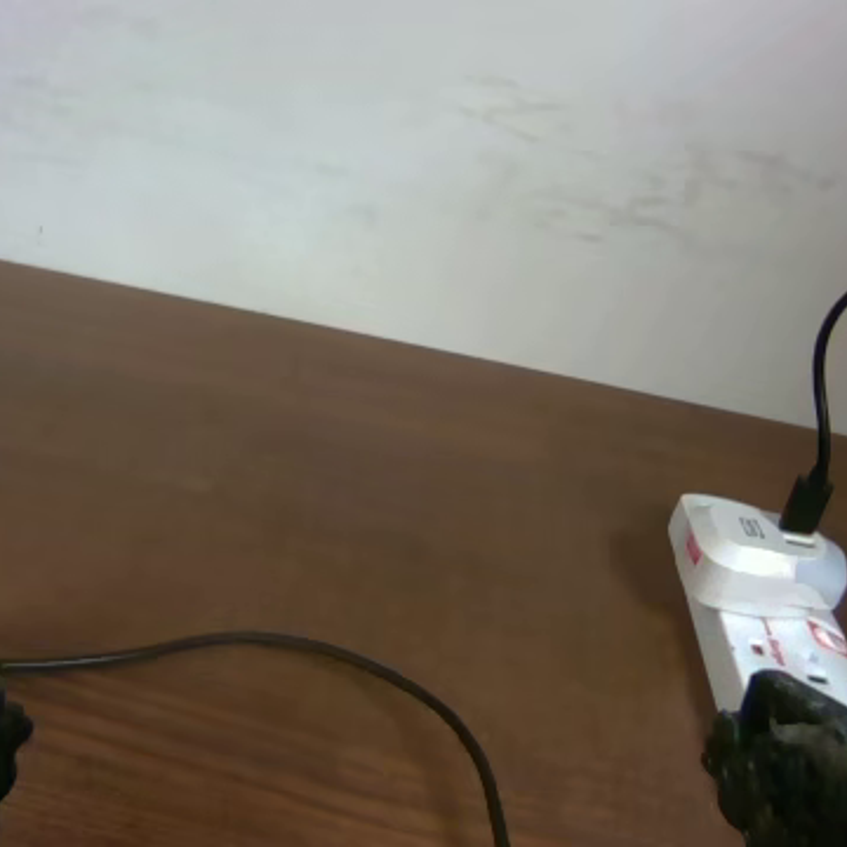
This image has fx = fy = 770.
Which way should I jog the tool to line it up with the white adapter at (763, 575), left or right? right
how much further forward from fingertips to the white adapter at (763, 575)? 8 inches
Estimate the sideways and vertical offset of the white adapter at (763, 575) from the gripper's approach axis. 7 inches right, 5 inches down
